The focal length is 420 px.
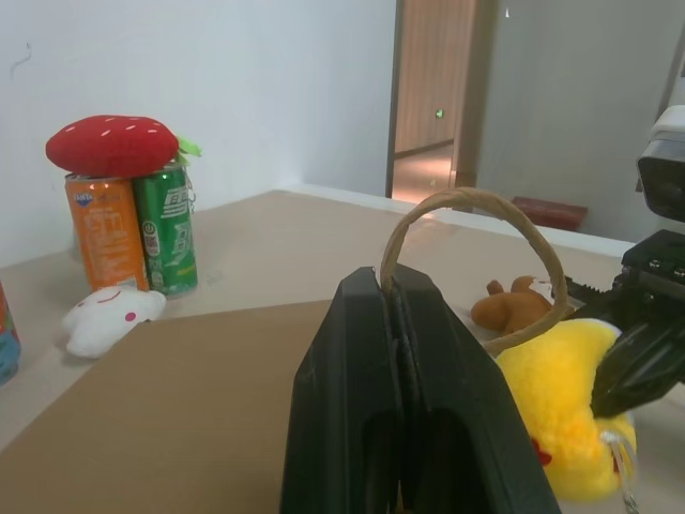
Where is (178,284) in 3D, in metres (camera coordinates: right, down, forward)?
(-0.179, 0.031, 0.467)

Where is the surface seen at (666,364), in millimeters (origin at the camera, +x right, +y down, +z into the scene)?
(138, 46, 178)

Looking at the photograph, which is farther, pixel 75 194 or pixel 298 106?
pixel 298 106

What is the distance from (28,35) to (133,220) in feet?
0.988

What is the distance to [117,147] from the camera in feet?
1.278

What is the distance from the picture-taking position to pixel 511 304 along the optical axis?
1.311 feet

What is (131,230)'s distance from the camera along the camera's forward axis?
0.429 metres

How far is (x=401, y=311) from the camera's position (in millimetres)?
73

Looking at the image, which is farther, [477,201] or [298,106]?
[298,106]

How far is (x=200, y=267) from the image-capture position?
549 mm

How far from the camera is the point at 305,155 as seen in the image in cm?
100.3

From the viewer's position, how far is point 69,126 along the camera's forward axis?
0.386m

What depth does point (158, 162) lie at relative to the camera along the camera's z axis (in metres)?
0.413

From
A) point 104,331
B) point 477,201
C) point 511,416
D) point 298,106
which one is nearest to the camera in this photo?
point 511,416

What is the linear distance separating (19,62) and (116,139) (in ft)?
0.845

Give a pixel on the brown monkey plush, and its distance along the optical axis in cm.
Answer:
(515, 305), 39.8 cm

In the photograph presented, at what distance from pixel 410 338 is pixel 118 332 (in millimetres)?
371

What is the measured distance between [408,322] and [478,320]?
0.362 m
